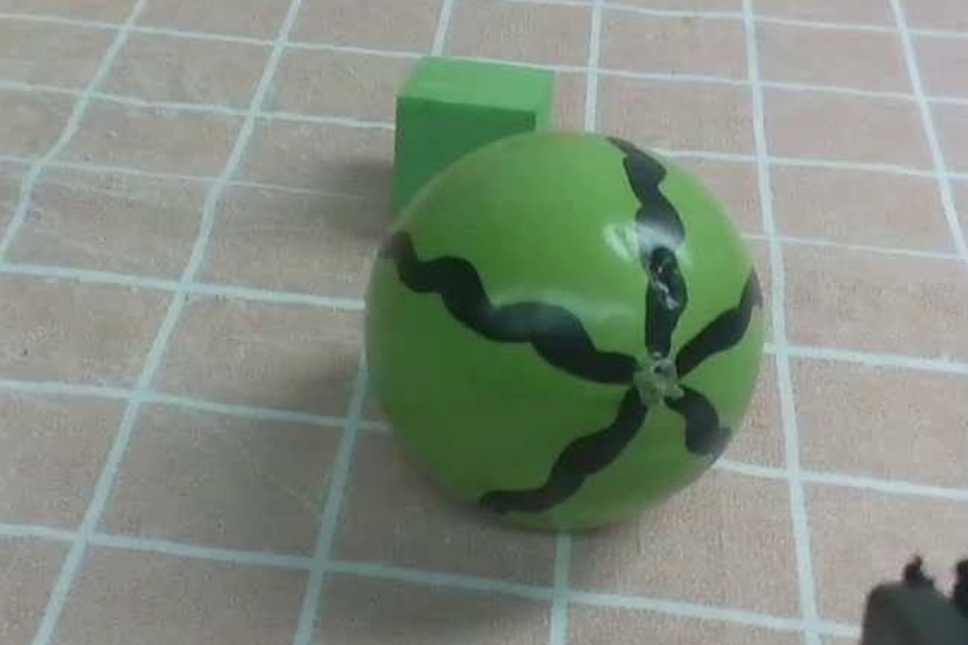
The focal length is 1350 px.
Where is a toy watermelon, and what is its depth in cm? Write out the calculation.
Location: (564, 283)
Opposite edges: (389, 236), (739, 425)
Size in the image = √((739 - 389)² + (425 - 236)²) = 398 px
Physical size ≈ 7.4 cm
Depth = focal length × physical size / size in the image = 1350 × 7.4 / 398 = 25.1 cm
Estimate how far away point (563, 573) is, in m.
0.274
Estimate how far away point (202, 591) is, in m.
0.268
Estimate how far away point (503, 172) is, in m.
0.249
